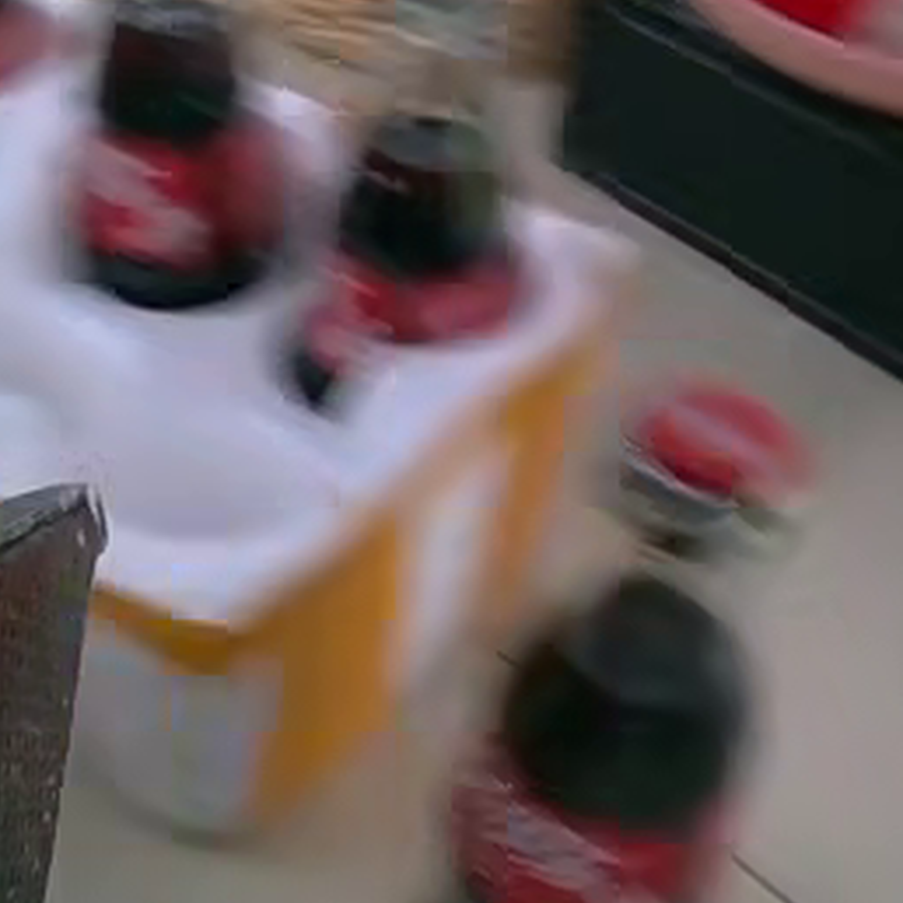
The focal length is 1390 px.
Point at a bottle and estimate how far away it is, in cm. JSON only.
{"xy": [593, 799], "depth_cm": 23.9}
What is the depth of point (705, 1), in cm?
49.1
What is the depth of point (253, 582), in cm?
27.0
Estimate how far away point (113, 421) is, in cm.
30.6
